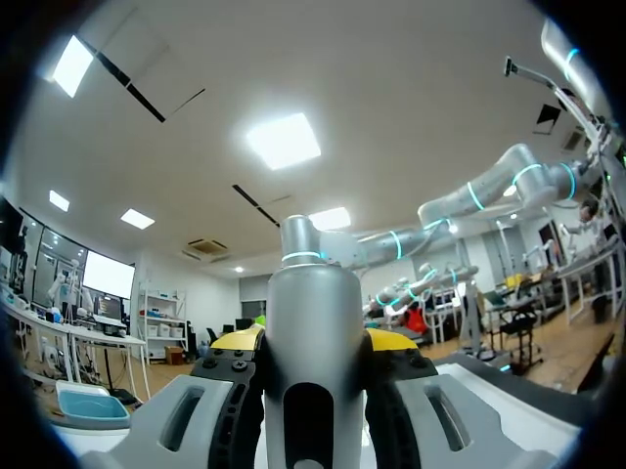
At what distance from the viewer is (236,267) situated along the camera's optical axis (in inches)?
198.66

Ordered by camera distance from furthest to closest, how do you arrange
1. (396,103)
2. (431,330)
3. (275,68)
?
(431,330) > (396,103) > (275,68)

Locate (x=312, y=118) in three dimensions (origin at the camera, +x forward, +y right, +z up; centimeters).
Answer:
(170.7, -5.2, 116.4)

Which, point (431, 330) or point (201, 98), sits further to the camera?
point (431, 330)

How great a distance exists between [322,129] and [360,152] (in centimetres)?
56.0

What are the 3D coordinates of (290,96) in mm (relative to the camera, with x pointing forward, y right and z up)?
(1449, -232, 1255)

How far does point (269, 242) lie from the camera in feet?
13.275

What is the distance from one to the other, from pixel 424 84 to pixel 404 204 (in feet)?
7.013

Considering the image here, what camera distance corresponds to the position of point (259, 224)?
3389mm

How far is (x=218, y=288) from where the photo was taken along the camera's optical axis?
17.798ft

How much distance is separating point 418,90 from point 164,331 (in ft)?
18.475

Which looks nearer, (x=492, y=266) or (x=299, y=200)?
(x=299, y=200)

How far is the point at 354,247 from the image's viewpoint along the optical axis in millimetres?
546

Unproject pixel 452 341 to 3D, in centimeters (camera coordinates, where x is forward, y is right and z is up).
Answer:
(328.7, 280.3, -208.1)

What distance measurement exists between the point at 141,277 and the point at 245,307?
3.209m

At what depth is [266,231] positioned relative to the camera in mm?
3626

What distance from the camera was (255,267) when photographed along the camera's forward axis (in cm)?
513.9

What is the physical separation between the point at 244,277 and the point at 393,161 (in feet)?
17.372

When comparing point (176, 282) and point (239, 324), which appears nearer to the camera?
point (176, 282)

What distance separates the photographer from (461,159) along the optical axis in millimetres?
2189

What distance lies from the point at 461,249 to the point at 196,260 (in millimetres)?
5316

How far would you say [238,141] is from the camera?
1.817 m

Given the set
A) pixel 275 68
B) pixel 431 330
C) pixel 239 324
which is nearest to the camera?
pixel 275 68
